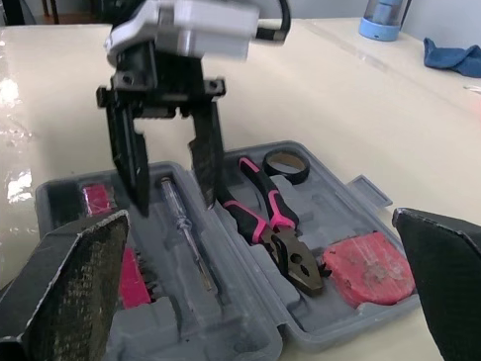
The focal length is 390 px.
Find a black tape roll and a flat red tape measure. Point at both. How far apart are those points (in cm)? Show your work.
Black tape roll: at (285, 164), depth ≈ 36.3 cm
Flat red tape measure: at (368, 273), depth ≈ 26.9 cm
Gap in the image plane ≈ 9.4 cm
Depth gap = 36.3 - 26.9 = 9.4 cm
Distance = √(gap in the image plane² + depth gap²) = √(9.4² + 9.4²) = 13.3 cm
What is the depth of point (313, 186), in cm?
35.1
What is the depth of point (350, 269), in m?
0.271
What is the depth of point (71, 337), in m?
0.066
